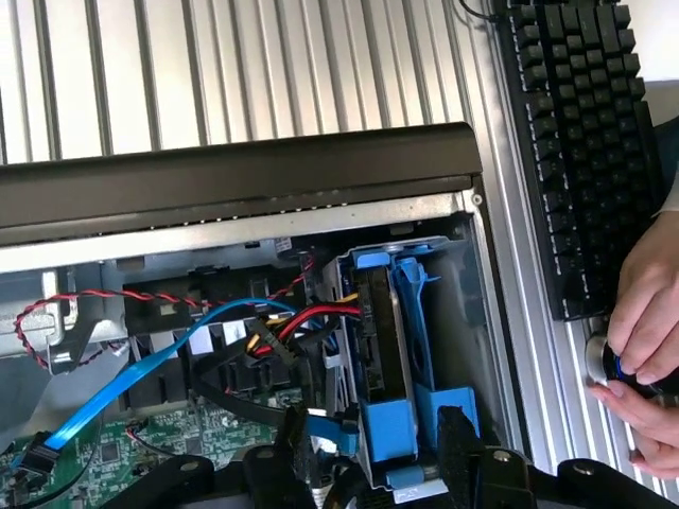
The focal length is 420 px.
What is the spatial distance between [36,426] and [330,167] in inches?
11.64

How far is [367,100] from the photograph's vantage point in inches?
15.01

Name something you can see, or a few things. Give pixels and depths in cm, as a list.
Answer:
- disk (384,350): 20.4 cm
- black keyboard (578,147): 36.6 cm

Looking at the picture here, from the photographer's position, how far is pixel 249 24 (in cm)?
37.2

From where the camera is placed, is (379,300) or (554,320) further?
(554,320)

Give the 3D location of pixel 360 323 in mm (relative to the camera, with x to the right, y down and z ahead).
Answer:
(10, 31, 201)

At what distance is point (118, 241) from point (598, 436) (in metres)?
0.428

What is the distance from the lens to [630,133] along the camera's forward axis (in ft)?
1.241

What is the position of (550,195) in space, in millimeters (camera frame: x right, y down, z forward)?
(186, -56, 365)

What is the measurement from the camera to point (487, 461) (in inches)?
3.70

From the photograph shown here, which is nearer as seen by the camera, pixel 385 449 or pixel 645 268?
pixel 385 449

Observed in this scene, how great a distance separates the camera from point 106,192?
0.579 feet

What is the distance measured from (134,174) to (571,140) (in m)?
0.356

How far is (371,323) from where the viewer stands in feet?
0.643

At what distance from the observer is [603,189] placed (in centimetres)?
36.6

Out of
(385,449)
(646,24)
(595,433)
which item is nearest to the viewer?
(385,449)

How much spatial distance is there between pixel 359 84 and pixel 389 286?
0.812 feet

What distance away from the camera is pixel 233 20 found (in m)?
0.372
